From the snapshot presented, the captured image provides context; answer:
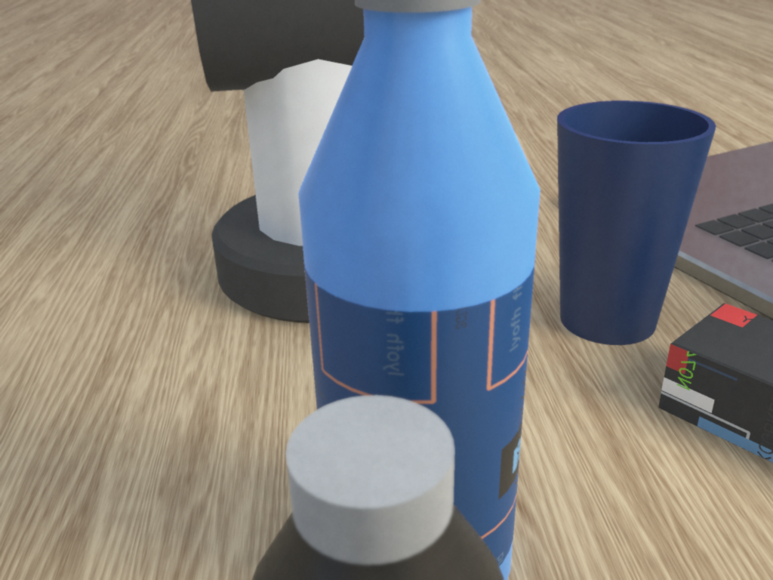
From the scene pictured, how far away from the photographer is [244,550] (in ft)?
0.89

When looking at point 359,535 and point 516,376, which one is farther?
point 516,376

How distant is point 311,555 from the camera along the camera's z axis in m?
0.13

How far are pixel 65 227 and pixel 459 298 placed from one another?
427mm

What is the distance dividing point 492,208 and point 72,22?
1352 mm

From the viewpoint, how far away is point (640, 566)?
0.26m

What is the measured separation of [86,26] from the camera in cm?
127.2

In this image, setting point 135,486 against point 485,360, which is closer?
point 485,360

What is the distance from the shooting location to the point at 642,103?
37.8 centimetres

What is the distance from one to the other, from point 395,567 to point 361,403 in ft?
0.10

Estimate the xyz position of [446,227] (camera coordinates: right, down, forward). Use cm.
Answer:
(1.4, -1.4, 17.5)

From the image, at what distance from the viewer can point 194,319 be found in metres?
0.42

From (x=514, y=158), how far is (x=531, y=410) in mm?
178

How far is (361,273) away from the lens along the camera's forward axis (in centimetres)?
18.3

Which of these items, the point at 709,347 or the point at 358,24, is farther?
the point at 358,24

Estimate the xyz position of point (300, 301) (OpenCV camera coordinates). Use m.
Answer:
(-0.045, 0.006, 0.399)

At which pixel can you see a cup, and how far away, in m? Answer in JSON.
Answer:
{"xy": [623, 211], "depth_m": 0.341}

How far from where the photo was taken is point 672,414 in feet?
1.09
